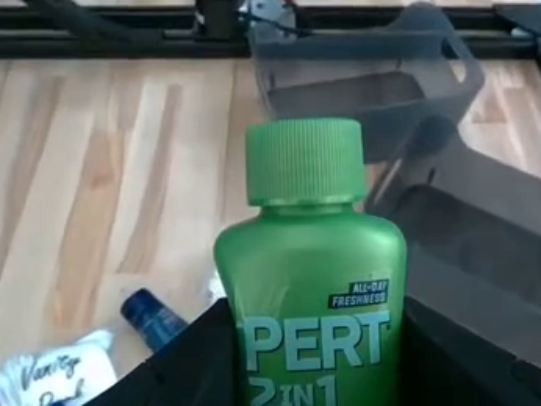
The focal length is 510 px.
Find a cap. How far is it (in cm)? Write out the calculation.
Position in the image: (304, 150)
Edges: (245, 163), (361, 159)
Size in pixels = sqrt((361 - 245)**2 + (163 - 159)**2) = 116 px
Real size ~ 2.2 cm
Distance = focal length * real size / size in pixels = 510 * 2.2 / 116 = 9.7 cm
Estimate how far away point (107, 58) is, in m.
0.586
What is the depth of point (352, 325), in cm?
8.8
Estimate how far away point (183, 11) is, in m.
0.603
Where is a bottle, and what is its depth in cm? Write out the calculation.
Position in the image: (311, 259)
Edges: (235, 320), (399, 320)
Size in pixels = 399 - 235 = 164 px
Real size ~ 3.0 cm
Distance = focal length * real size / size in pixels = 510 * 3.0 / 164 = 9.3 cm
